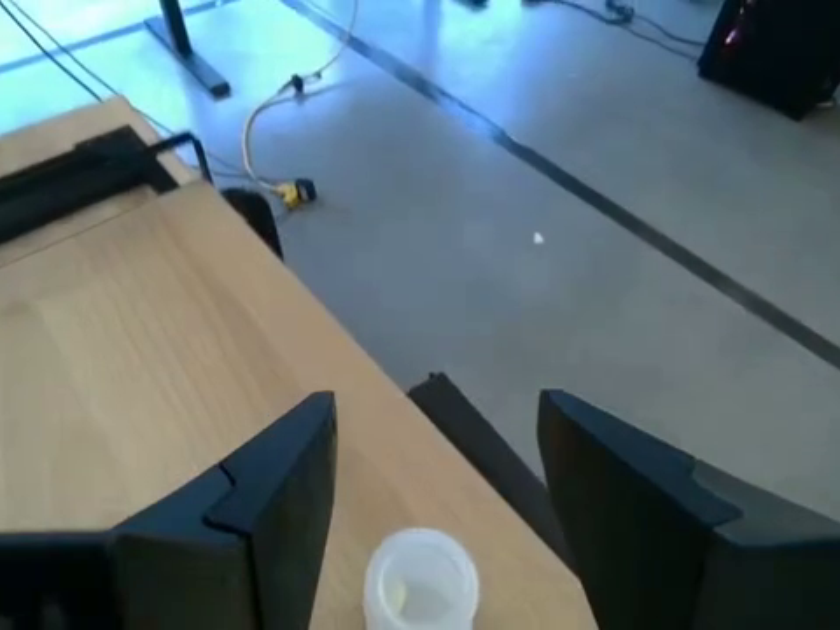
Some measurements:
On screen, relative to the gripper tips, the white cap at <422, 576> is lower.
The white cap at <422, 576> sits 7.4 cm from the gripper's fingertips.
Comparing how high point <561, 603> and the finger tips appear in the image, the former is lower.
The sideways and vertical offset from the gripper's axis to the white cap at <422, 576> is 0.2 cm left and 6.9 cm down.
